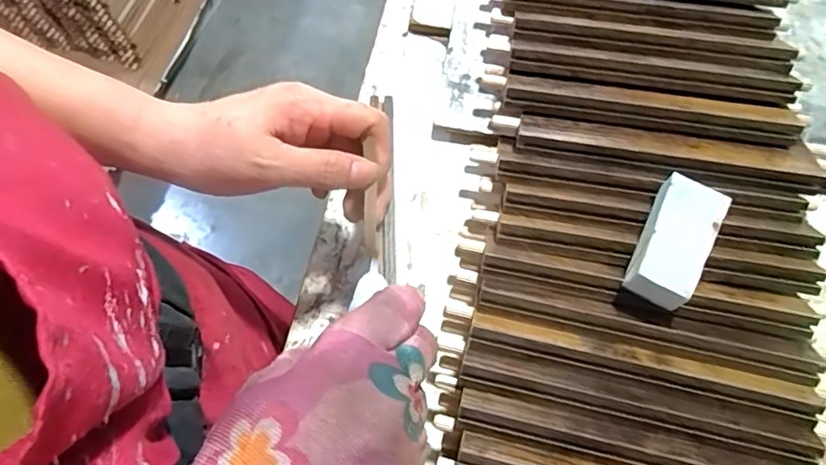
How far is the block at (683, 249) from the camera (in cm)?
32.0
